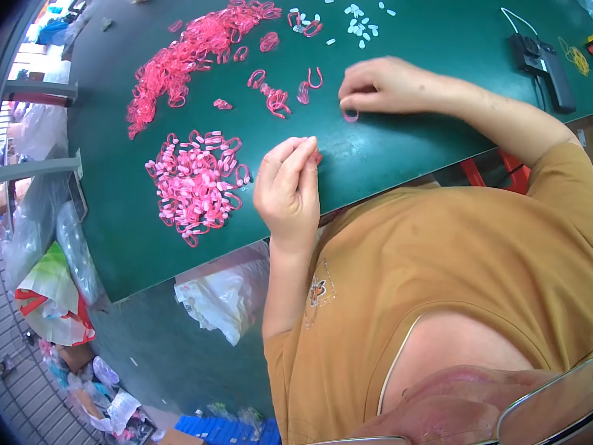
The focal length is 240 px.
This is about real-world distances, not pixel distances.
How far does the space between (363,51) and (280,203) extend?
0.281 m

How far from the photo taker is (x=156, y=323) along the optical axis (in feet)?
5.915

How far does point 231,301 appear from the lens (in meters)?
0.836

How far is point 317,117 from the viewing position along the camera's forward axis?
0.336m

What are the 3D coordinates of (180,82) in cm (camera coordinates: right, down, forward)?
(-23.2, -26.9, 36.8)

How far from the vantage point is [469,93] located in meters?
0.192

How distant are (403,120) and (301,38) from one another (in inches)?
8.68

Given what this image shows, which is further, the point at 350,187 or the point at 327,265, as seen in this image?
the point at 350,187

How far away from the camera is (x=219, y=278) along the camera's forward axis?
0.887 m

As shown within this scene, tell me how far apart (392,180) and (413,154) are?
52 mm

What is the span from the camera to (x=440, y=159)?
1.010 ft

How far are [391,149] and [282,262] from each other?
0.733ft

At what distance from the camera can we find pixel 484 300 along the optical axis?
13.3 cm

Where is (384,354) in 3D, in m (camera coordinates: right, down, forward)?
(0.070, 0.109, 0.166)

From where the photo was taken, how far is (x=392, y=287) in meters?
0.209

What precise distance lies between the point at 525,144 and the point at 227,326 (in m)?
0.929

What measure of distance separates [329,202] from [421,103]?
0.199 m

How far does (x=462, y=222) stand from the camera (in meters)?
0.197

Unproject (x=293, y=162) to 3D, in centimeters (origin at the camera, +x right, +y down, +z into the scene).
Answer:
(-0.3, -6.2, 24.3)
